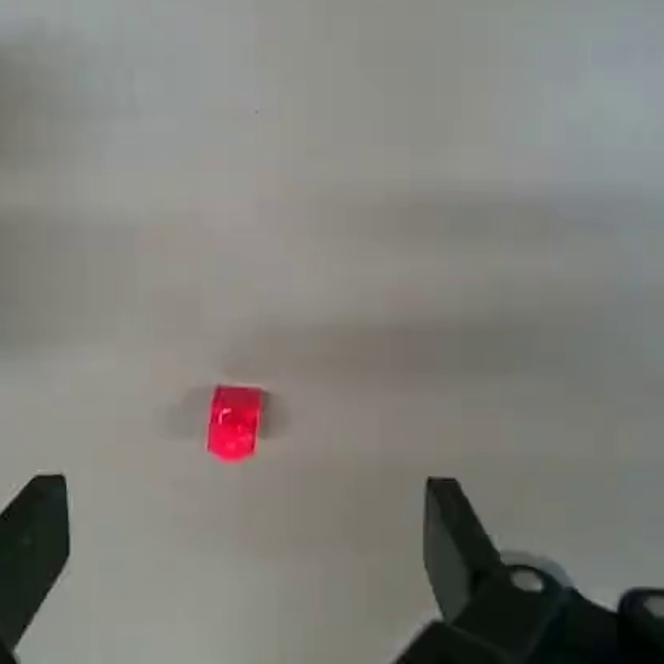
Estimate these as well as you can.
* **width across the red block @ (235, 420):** 32 millimeters
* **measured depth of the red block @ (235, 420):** 398 millimeters
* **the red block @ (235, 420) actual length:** 48 millimeters
